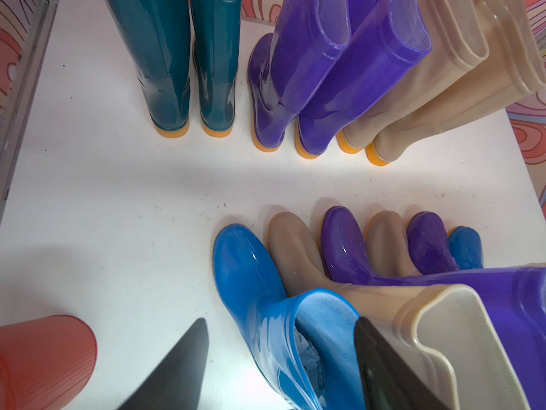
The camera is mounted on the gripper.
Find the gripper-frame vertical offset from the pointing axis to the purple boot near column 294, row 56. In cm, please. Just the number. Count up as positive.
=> 10.1
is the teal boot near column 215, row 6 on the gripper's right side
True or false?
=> false
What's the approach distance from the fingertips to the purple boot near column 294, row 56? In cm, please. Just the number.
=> 22.3
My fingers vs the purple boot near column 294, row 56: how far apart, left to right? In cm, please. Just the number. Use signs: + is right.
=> 1.5
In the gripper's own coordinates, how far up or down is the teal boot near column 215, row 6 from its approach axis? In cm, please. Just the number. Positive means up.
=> 13.5
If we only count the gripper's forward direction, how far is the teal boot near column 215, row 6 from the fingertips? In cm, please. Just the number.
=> 19.1
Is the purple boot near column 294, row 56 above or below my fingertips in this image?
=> above
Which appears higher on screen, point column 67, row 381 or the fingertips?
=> the fingertips
